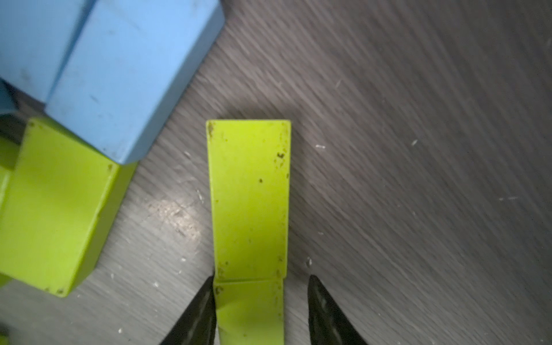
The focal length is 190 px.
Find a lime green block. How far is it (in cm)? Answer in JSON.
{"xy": [250, 303], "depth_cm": 8.0}
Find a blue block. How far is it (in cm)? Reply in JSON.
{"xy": [142, 46], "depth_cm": 6.1}
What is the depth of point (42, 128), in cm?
6.4
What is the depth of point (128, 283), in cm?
9.4
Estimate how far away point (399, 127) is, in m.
0.084
